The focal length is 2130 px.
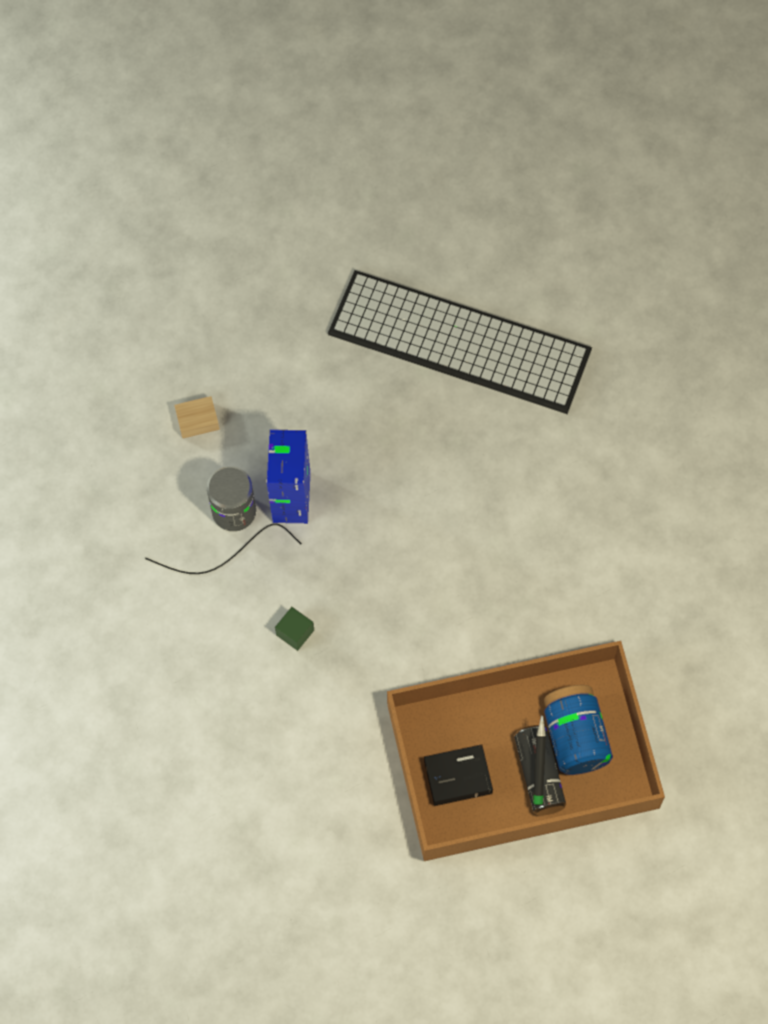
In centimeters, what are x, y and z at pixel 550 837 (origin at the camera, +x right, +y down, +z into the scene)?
(26.0, 50.9, 333.5)

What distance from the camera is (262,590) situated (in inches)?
137.55

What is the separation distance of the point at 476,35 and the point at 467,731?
131.7 cm

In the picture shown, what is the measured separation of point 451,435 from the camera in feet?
11.795

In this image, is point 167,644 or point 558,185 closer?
point 167,644

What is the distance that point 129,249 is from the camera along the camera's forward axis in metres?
3.734

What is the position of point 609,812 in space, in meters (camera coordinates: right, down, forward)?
(0.348, 0.464, 3.295)

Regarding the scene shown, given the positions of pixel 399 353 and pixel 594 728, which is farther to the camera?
pixel 399 353

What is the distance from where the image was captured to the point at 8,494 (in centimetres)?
356.2

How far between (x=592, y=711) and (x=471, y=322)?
73.6 cm

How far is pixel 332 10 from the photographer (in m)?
3.918

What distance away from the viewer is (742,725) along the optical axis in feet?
11.157

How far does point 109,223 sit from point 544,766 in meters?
1.248

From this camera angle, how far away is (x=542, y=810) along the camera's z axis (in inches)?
130.17

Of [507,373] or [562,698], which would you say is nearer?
[562,698]

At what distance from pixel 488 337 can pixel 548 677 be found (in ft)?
2.004

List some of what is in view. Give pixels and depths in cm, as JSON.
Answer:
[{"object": "block", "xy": [196, 417], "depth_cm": 358.1}, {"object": "box", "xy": [288, 476], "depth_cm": 338.1}]

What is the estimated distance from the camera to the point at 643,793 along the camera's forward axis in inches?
132.18
